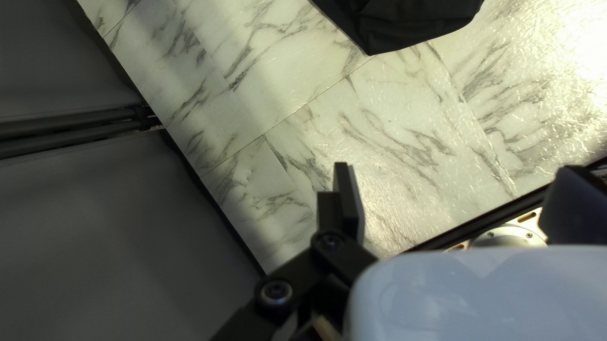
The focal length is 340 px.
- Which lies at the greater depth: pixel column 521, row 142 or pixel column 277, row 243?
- Pixel column 277, row 243
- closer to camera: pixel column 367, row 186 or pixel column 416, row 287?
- Pixel column 416, row 287
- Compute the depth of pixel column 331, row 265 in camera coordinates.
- 9.4 centimetres
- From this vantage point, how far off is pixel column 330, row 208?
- 12.4 centimetres
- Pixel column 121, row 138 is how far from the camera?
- 56.8 centimetres
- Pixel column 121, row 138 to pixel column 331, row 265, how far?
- 57.4 centimetres
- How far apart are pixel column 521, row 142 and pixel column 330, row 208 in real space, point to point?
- 50.9 centimetres
